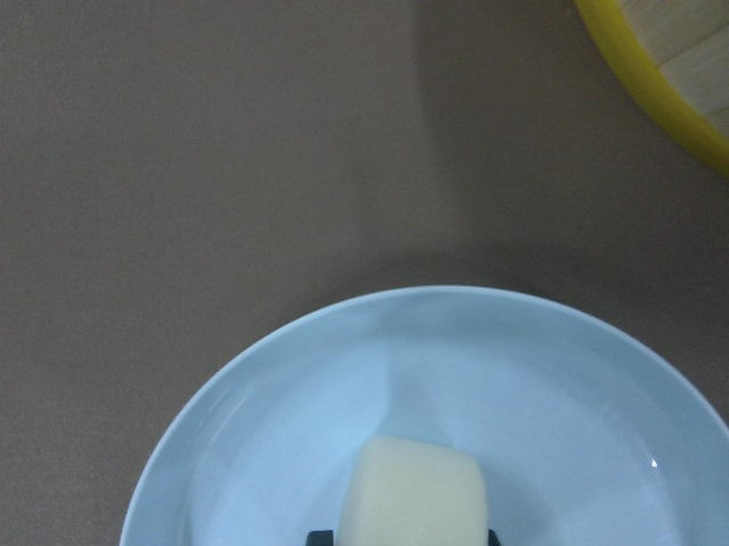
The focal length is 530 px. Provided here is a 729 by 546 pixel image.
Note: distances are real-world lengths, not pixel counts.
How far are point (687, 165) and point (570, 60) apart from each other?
1.91 inches

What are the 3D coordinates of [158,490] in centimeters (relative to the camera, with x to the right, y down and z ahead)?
(-6.1, 6.4, 15.7)

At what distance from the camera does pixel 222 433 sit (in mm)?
161

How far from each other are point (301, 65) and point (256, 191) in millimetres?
42

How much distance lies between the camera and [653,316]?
0.166 metres

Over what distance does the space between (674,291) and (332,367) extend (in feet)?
0.360

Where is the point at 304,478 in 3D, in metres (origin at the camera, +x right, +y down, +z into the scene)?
(-0.019, 0.064, 0.167)

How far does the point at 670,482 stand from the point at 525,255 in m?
0.080

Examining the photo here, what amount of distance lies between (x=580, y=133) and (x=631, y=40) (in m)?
0.028

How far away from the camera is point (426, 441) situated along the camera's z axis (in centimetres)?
16.5

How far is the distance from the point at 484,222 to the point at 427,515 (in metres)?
0.087

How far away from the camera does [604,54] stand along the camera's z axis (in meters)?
0.159

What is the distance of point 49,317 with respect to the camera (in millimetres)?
173

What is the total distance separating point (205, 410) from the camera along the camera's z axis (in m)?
0.156

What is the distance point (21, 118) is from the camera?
16.9 centimetres

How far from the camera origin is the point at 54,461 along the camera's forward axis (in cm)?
17.7

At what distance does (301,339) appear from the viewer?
0.154m

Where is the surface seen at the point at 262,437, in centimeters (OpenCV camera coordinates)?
(-3.2, 5.0, 16.4)
